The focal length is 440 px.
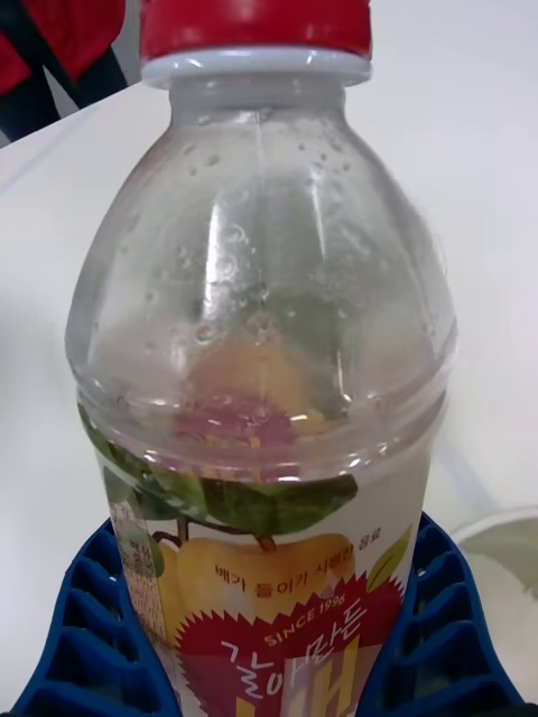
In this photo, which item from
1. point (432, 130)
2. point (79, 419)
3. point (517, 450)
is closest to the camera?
point (517, 450)

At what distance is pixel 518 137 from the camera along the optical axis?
59.4 centimetres

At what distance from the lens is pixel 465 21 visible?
2.238 ft

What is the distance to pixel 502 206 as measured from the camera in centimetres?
55.9

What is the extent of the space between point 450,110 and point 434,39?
15.0 centimetres

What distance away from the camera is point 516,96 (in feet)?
2.028

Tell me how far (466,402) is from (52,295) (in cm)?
54.1

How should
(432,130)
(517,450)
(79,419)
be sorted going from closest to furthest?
(517,450) < (79,419) < (432,130)

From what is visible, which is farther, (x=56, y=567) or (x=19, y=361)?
(x=19, y=361)

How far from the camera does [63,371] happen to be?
0.552 metres

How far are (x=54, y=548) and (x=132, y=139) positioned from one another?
0.603 metres

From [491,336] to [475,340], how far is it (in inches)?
0.71

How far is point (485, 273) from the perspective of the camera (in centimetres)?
53.0

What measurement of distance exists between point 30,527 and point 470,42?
901mm

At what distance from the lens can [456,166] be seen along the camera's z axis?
0.591m

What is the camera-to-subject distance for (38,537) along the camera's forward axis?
0.473m

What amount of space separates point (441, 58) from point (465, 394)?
1.739 feet

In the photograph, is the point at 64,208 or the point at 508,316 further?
the point at 64,208

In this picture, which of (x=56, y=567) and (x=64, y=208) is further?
(x=64, y=208)

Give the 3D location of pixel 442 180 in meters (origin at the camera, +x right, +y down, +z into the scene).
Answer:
(0.239, -0.244, 0.588)

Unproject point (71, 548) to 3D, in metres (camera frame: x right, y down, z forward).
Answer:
(-0.206, 0.200, 0.467)

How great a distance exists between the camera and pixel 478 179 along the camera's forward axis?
57.8 centimetres

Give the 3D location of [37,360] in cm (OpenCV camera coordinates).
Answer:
(-29.0, -0.2, 55.9)
